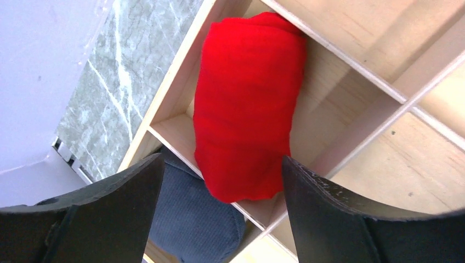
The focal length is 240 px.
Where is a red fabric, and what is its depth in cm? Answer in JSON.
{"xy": [254, 55], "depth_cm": 12.3}
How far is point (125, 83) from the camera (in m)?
0.227
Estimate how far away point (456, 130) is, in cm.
14.0
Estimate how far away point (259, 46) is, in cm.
12.2
